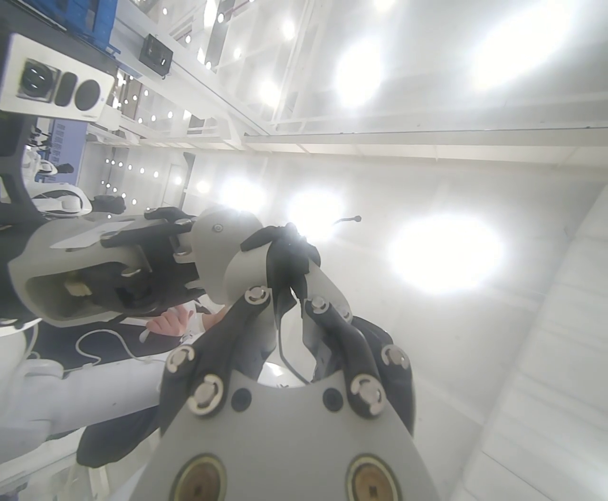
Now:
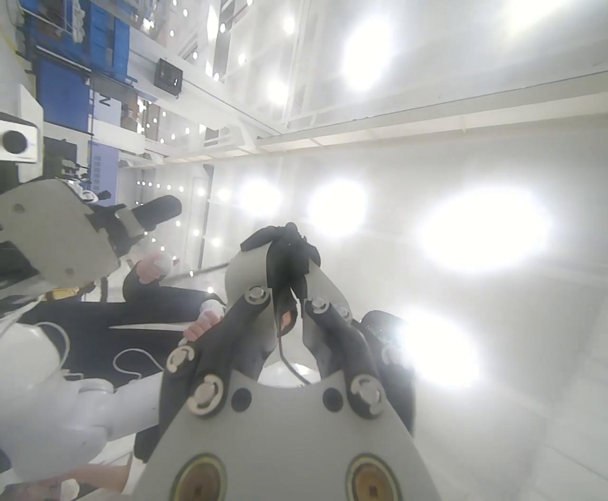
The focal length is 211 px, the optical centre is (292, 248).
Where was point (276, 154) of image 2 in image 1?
[261, 154]
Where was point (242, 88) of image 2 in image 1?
[235, 82]
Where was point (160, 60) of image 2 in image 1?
[149, 36]
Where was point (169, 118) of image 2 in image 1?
[151, 98]
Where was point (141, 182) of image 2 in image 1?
[111, 161]
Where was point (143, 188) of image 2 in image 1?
[112, 167]
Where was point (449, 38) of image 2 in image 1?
[432, 74]
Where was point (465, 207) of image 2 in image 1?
[431, 229]
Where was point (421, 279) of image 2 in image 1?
[387, 291]
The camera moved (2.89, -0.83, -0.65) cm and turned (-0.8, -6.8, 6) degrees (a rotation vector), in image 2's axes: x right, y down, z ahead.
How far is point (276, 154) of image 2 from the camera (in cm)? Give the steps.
Match in image 1: (261, 154)
Lens distortion: small
Corrected for the turn = (261, 154) rotated by (0.8, 6.8, -6) degrees = (276, 154)
Parallax in x = 276 - 276 = 0 px, too small to triangulate
Estimated depth: about 640.2 cm
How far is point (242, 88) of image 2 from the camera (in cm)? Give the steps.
Match in image 1: (235, 82)
Lens distortion: small
Corrected for the turn = (235, 82) rotated by (0.8, 6.8, -6) degrees = (244, 88)
Parallax in x = 244 - 242 = 2 px, too small to triangulate
Estimated depth: about 571.4 cm
